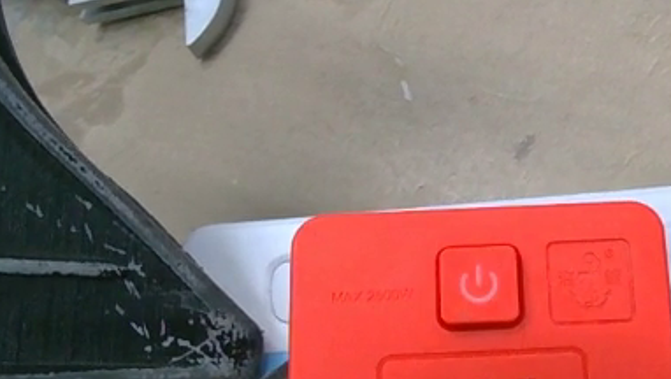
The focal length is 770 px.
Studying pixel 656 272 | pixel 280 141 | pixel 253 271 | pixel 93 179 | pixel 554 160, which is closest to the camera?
pixel 656 272

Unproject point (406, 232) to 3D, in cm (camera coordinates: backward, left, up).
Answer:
(-11.8, -1.1, -0.7)

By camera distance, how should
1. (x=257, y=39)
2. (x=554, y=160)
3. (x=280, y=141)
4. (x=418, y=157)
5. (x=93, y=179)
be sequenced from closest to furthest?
(x=93, y=179) → (x=554, y=160) → (x=418, y=157) → (x=280, y=141) → (x=257, y=39)

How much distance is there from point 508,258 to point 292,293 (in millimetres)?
33

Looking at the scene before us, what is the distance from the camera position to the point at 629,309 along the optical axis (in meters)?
0.107

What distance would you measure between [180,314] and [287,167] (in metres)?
0.132

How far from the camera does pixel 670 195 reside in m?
0.169

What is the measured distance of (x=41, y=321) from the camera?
0.524 feet

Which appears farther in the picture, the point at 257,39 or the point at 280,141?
the point at 257,39

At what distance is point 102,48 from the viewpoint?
1.171 ft

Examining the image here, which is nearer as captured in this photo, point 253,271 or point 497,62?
point 253,271

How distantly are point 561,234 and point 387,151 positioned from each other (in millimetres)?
170

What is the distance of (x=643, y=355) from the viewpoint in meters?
0.104

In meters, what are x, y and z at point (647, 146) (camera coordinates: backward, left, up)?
(-0.244, -0.104, 0.015)

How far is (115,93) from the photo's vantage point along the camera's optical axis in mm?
342

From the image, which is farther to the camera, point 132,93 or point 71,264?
point 132,93

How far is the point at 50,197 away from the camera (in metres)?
0.161

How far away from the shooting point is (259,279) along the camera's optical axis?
190 millimetres

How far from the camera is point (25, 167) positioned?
0.525 feet

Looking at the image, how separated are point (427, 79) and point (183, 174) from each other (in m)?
0.100

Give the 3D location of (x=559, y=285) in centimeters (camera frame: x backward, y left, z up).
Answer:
(-11.0, -3.4, -1.4)
